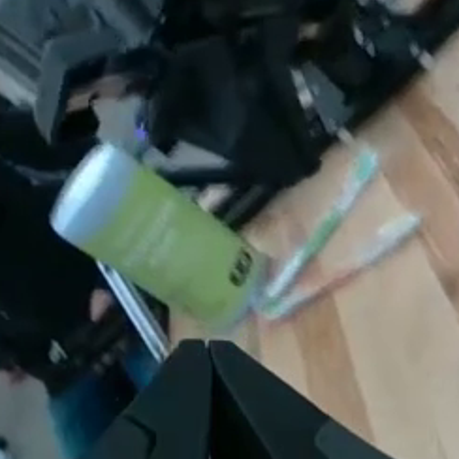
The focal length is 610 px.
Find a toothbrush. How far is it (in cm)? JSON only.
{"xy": [364, 172], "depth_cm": 61.0}
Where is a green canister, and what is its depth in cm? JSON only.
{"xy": [125, 217], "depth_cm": 58.7}
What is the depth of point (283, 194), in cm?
72.6
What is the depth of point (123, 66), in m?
0.279
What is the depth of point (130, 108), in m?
0.302
